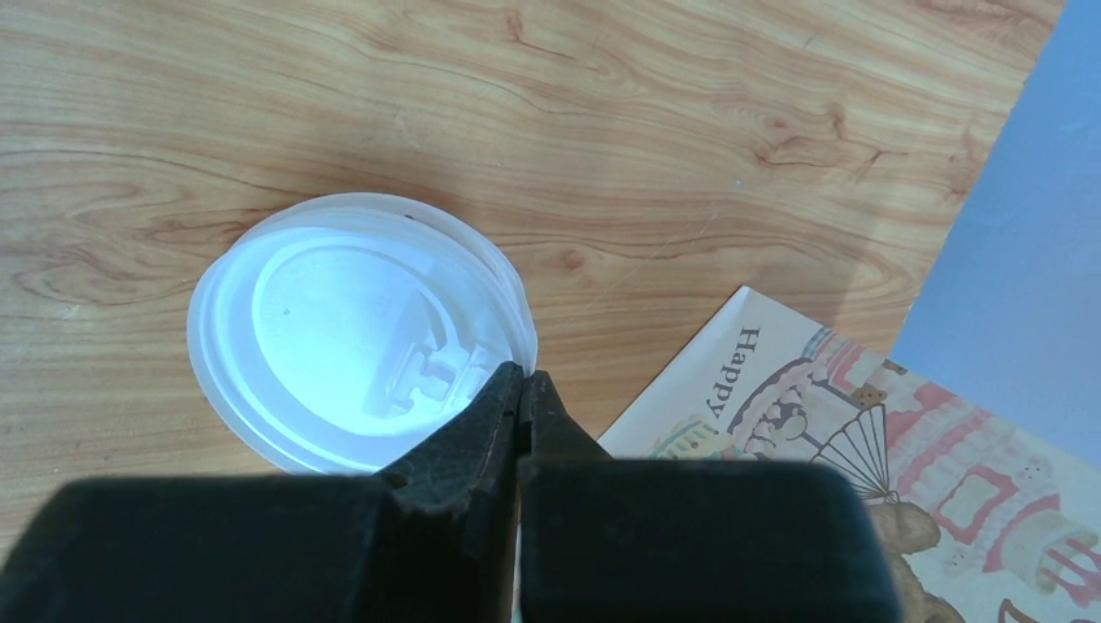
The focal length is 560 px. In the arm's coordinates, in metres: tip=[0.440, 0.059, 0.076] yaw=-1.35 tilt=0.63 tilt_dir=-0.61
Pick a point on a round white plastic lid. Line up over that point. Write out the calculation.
Round white plastic lid: pixel (357, 321)
Where the gripper would land: (487, 336)
Error right in the image ≈ -0.034 m
Error up in the image ≈ 0.007 m
Image right, in the arm's axes = (cos(yaw), sin(yaw)) = (cos(-1.35), sin(-1.35)) = (0.219, -0.976)
Image up, in the arm's axes = (-sin(yaw), cos(yaw)) = (0.976, 0.219)
Move = error right × image right + error up × image up = -0.034 × (0.219, -0.976) + 0.007 × (0.976, 0.219) = (-0.001, 0.035) m
Goal = tip + move = (0.440, 0.059) + (-0.001, 0.035) = (0.439, 0.094) m
Length of the move = √((-0.001)² + 0.035²) = 0.035 m
Lined up already (within 0.02 m)? 0.035 ≥ 0.02, so no
